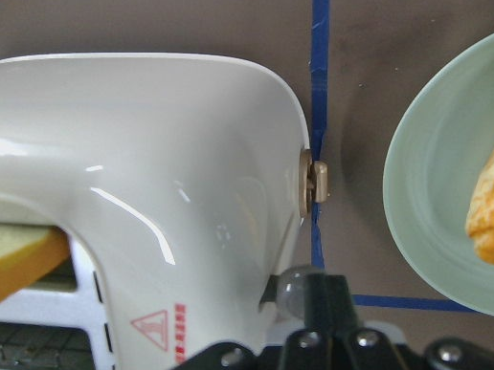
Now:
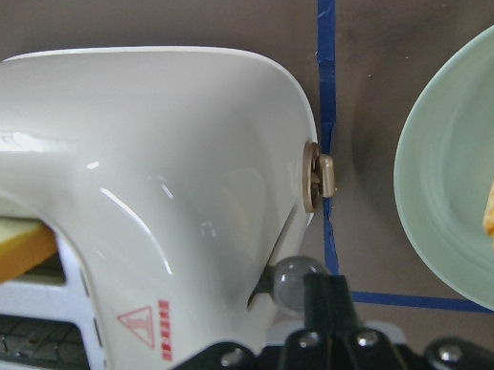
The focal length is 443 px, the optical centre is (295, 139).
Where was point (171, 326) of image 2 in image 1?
[187, 329]
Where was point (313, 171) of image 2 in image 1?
[308, 177]
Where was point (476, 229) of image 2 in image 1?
[457, 233]
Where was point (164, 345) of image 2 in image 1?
[177, 348]
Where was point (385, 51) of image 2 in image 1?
[376, 62]
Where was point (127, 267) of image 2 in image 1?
[144, 272]
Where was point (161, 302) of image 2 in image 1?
[177, 306]
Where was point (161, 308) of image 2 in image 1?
[177, 311]
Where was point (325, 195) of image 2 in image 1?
[317, 200]
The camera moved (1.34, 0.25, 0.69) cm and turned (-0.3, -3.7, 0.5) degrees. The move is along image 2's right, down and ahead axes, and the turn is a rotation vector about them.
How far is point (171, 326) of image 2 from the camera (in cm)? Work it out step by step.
Match in image 1: (187, 329)
Lens distortion: small
Without the rotation = (187, 329) rotated by (0.3, 3.7, -0.5) degrees = (219, 325)
Shift in x = 219 - 171 = 48 px
Pixels from centre = 219 - 295 = -76 px
Depth = (focal length * move right - pixels from centre * move ahead) / shift = (443 * 1.34 - (-76) * 0.69) / 48 = (593.62 - (-52.44)) / 48 = 646.06 / 48 = 13.5 cm
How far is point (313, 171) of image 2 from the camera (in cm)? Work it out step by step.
Match in image 1: (308, 177)
Lens distortion: small
Without the rotation = (308, 177) rotated by (0.3, 3.7, -0.5) degrees = (337, 175)
Shift in x = 337 - 313 = 24 px
Pixels from centre = 337 - 295 = 42 px
Depth = (focal length * move right - pixels from centre * move ahead) / shift = (443 * 1.34 - 42 * 0.69) / 24 = (593.62 - 28.98) / 24 = 564.64 / 24 = 23.5 cm
